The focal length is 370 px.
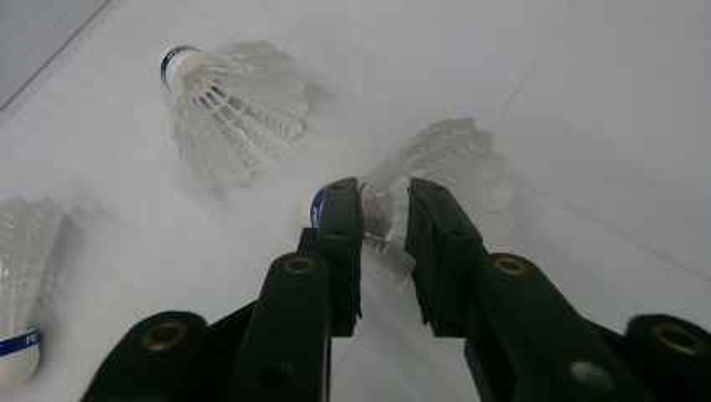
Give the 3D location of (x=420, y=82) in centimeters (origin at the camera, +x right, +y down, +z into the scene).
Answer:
(3.3, -6.0, 18.6)

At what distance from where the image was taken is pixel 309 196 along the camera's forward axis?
6.86 inches

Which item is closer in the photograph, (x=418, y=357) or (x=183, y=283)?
(x=418, y=357)

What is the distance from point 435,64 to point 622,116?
9.1 cm

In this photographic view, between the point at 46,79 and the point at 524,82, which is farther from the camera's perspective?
the point at 46,79

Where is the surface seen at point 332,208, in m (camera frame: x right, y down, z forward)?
(-0.005, 0.002, 0.091)

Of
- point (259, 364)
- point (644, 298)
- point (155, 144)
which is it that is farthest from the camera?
point (155, 144)

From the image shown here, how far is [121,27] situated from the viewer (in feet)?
0.729

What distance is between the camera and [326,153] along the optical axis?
180 mm

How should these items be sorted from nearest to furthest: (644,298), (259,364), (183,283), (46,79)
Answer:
(259,364)
(644,298)
(183,283)
(46,79)

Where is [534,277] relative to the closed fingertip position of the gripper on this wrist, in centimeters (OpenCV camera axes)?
(2.5, 0.8, -4.4)

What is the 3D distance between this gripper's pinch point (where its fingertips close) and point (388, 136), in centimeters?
7.7

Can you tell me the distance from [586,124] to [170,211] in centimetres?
20.4

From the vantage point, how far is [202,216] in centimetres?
17.8

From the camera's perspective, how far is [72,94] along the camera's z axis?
211 millimetres

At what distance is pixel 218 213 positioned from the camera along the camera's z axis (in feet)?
0.581

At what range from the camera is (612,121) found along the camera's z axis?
16.8 centimetres

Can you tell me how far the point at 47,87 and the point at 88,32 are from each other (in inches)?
1.65

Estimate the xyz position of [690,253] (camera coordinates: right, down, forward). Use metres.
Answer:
(0.136, 0.022, 0.147)

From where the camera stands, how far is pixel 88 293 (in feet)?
0.567

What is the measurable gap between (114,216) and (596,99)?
0.243 meters

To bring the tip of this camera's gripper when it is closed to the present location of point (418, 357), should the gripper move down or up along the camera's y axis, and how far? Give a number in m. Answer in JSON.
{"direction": "down", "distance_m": 0.057}

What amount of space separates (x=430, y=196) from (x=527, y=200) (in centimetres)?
8.5

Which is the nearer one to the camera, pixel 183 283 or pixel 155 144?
pixel 183 283

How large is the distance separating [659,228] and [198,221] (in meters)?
0.205

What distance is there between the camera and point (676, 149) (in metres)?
0.161

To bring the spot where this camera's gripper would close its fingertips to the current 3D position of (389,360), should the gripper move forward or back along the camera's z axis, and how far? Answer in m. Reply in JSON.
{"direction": "forward", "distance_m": 0.036}
